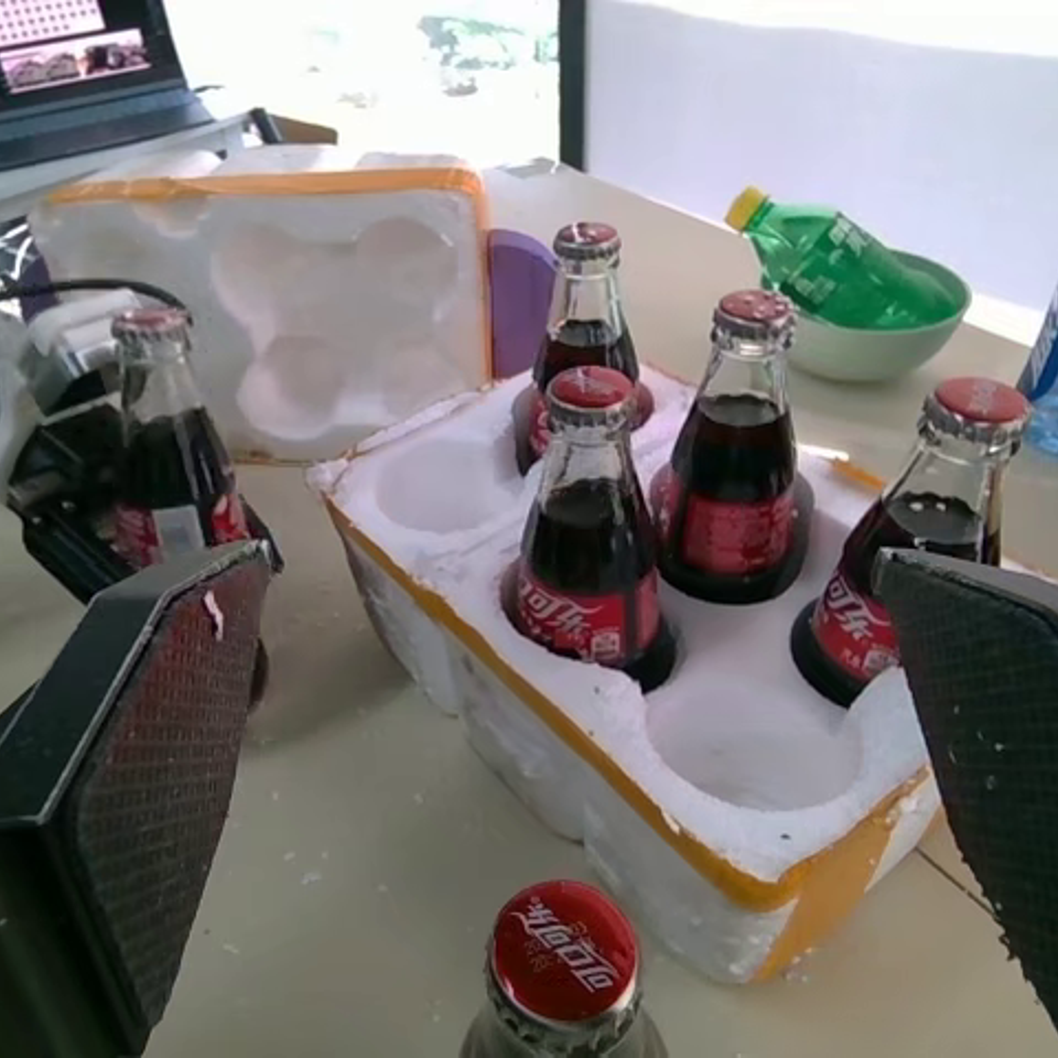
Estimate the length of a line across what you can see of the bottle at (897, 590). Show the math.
Physical size ≈ 11.4 cm
Endpoints: (833, 700), (1015, 394)
Size in the image = √((1015 − 833)² + (700 − 394)²) = 356 px
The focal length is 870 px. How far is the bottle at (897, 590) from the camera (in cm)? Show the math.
Depth = focal length × physical size / size in the image = 870 × 11.4 / 356 = 27.9 cm
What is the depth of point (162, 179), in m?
0.455
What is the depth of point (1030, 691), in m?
0.073
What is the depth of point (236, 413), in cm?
52.6
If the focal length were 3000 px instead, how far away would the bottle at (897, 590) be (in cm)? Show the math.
Depth = focal length × physical size / size in the image = 3000 × 11.4 / 356 = 96.1 cm
